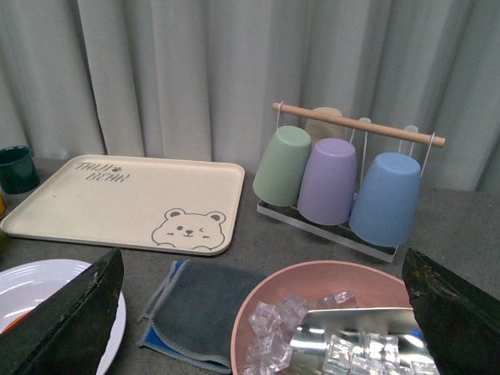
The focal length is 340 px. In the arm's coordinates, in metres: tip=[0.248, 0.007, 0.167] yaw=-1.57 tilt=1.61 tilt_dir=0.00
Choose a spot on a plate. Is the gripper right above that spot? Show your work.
Plate: at (9, 294)
Spot straight below the gripper: below the image
Error right in the image: about -0.279 m
Error up in the image: about 0.219 m
Image right, in the arm's axes = (cos(yaw), sin(yaw)) = (cos(-1.57), sin(-1.57)) = (0.001, -1.000)
Image up, in the arm's axes = (-sin(yaw), cos(yaw)) = (1.000, 0.001)
Move = error right * image right + error up * image up = -0.279 * (0.001, -1.000) + 0.219 * (1.000, 0.001) = (0.219, 0.279) m
Target = tip + move = (0.248, 0.007) + (0.219, 0.279) = (0.467, 0.286) m
Length of the move = sqrt(0.219^2 + 0.279^2) = 0.355 m
Lined up (within 0.02 m)? 0.355 >= 0.02, so no
